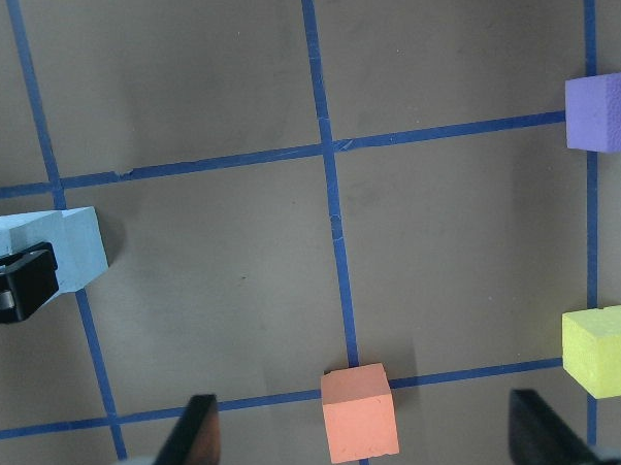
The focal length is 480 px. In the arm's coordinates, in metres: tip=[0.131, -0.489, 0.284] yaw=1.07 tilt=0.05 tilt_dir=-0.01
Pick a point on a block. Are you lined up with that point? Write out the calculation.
Block: at (358, 404)
Going straight down, the gripper lands at: (331, 244)
Error right in the picture ≈ 0.018 m
Error up in the picture ≈ -0.134 m
Picture right, in the arm's axes = (cos(yaw), sin(yaw)) = (cos(1.07), sin(1.07)) = (0.480, 0.877)
Picture up, in the arm's axes = (-sin(yaw), cos(yaw)) = (-0.877, 0.480)
Move = error right × picture right + error up × picture up = 0.018 × (0.480, 0.877) + (-0.134) × (-0.877, 0.480) = (0.126, -0.049) m
Target = tip + move = (0.131, -0.489) + (0.126, -0.049) = (0.257, -0.538) m
Length of the move = √(0.126² + (-0.049)²) = 0.135 m
Lined up (within 0.02 m)? 0.135 ≥ 0.02, so no
